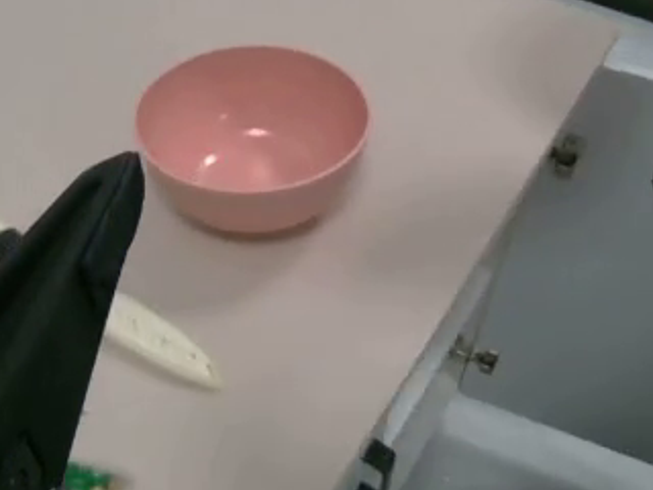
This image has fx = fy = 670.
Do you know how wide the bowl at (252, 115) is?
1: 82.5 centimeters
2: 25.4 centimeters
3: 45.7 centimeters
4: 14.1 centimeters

4: 14.1 centimeters

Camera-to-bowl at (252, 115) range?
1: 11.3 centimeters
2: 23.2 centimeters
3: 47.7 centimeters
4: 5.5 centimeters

3: 47.7 centimeters

